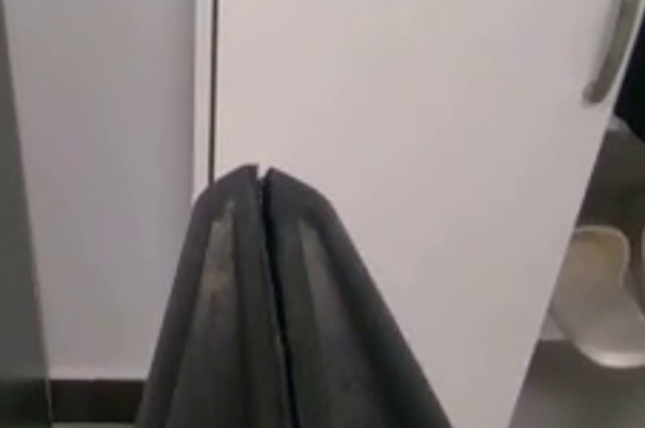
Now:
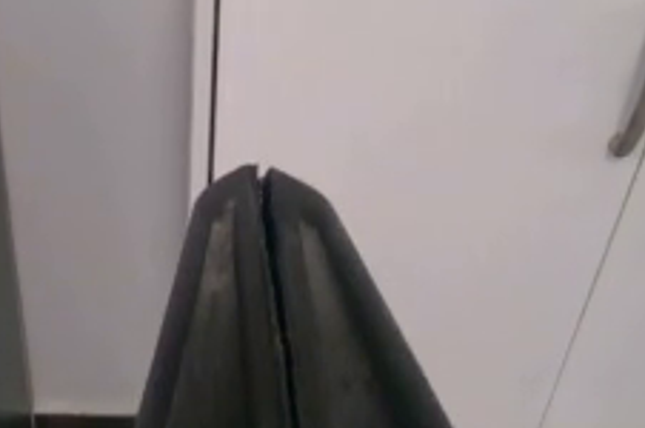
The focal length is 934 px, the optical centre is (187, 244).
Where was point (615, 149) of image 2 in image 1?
[589, 96]
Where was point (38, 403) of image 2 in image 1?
[53, 369]
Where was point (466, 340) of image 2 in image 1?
[455, 285]
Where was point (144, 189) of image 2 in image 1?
[151, 157]
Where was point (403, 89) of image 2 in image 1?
[390, 42]
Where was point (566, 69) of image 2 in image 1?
[541, 21]
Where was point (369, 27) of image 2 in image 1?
out of view
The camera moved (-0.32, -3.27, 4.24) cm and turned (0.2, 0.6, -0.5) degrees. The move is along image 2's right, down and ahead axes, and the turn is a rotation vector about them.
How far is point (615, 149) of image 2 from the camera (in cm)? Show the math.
In image 1: (589, 96)
Lens distortion: small
Corrected for the turn = (589, 96) rotated by (-0.2, -0.6, 0.5) degrees = (578, 103)
Disparity in y = 103 - 149 = -46 px
Pixels from centre = 103 - 244 = -141 px
Depth = (focal length * move down - pixels from centre * move ahead) / disparity = (934 * (-3.27) - (-141) * 4.24) / (-46) = (-3054.18 - (-597.84)) / (-46) = -2456.34 / (-46) = 53.4 cm
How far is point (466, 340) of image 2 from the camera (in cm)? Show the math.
In image 1: (455, 285)
Lens distortion: small
Corrected for the turn = (455, 285) rotated by (-0.2, -0.6, 0.5) degrees = (444, 290)
Disparity in y = 290 - 340 = -50 px
Pixels from centre = 290 - 244 = 46 px
Depth = (focal length * move down - pixels from centre * move ahead) / disparity = (934 * (-3.27) - 46 * 4.24) / (-50) = (-3054.18 - 195.04) / (-50) = -3249.22 / (-50) = 65.0 cm
